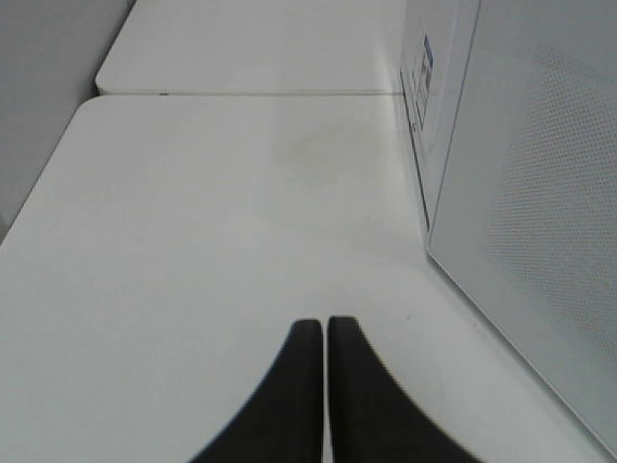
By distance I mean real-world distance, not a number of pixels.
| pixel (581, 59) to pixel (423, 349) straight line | 21.8 cm |
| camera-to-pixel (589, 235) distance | 26.5 cm |
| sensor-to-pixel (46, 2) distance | 50.5 cm |
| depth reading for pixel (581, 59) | 23.1 cm |
